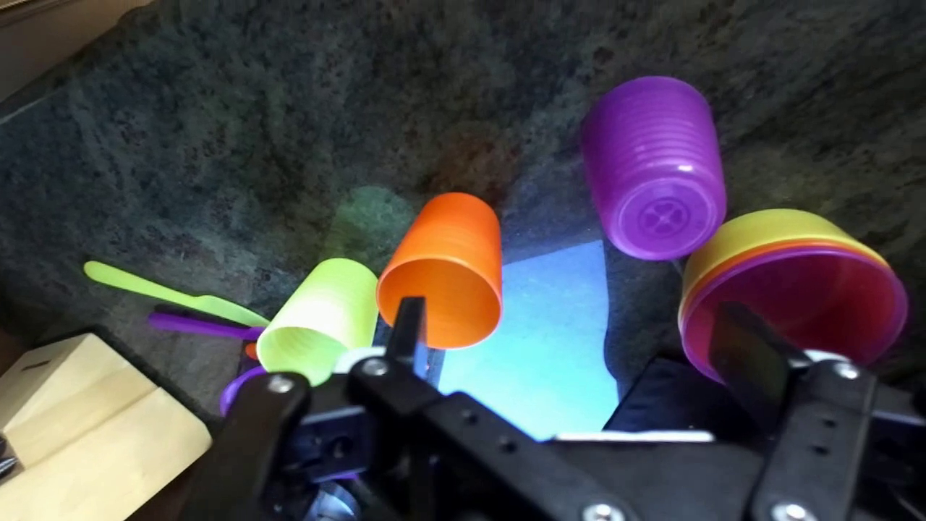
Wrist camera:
Someone behind the camera is looking at the lime-green knife at column 101, row 272. Which way should they turn their head to see the purple cup at column 651, row 149, right or left?
Answer: right
Suppose something hits the lime-green knife at column 101, row 272 on the side opposite the purple cup at column 651, row 149. Does the lime-green knife at column 101, row 272 move right or left in the image?
Answer: right
If a robot cleared objects in order of distance from the camera, farthest first, would the purple cup at column 651, row 149 be cleared before the lime-green knife at column 101, row 272?
Answer: no
Flicking between left and right images of a stereo camera here, which would appear to jump less: the purple cup at column 651, row 149 or the wooden knife block at column 104, row 436?
Answer: the wooden knife block
